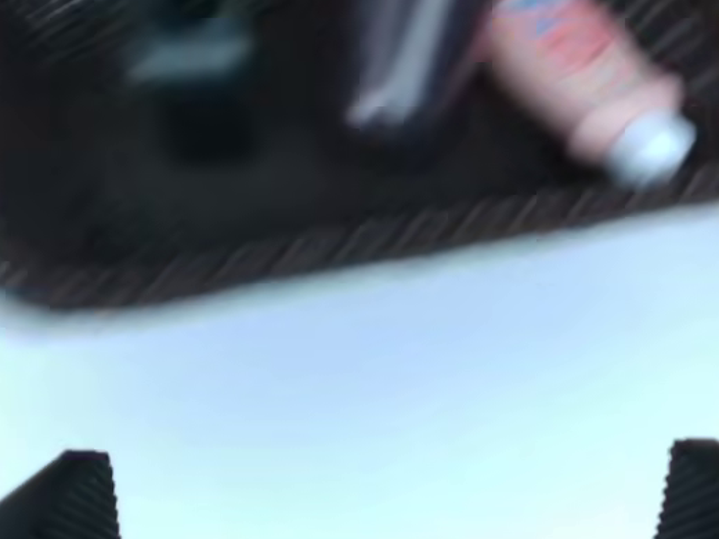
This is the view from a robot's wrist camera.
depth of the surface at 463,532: It's 0.281 m away.
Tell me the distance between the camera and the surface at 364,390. Somewhere near 0.298 m.
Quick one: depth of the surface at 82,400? Somewhere near 0.294 m.
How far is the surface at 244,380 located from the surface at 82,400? That's roughly 0.056 m.
